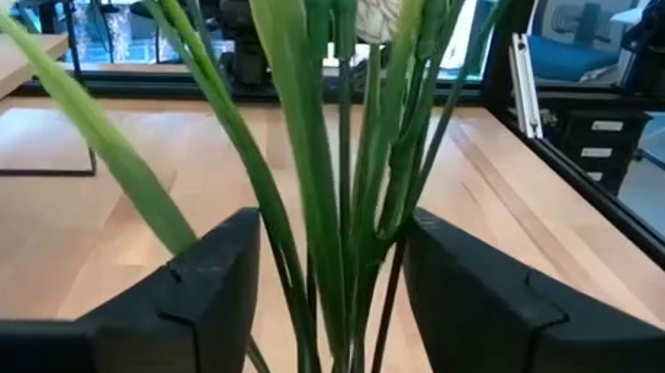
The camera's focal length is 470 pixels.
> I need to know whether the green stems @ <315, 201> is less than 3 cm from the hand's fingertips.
Yes.
